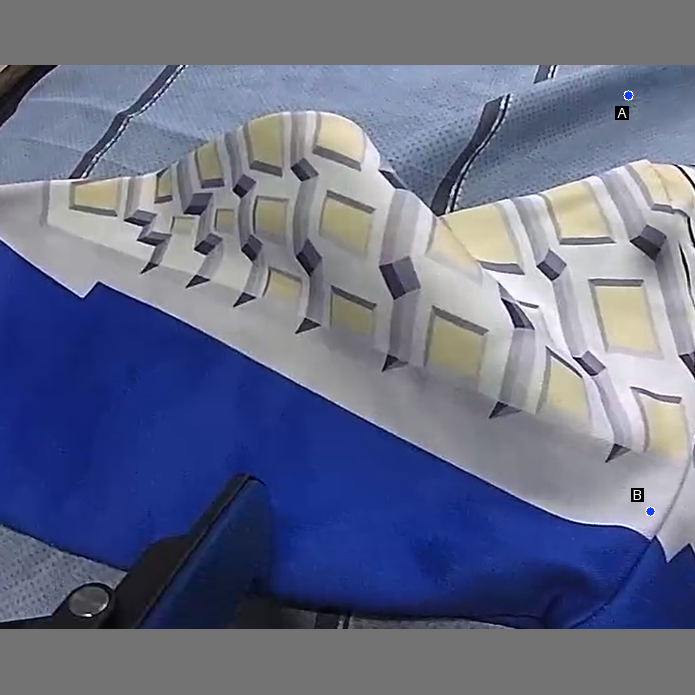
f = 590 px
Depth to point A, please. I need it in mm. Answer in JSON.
{"answer_mm": 206}
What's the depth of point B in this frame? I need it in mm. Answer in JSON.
{"answer_mm": 123}
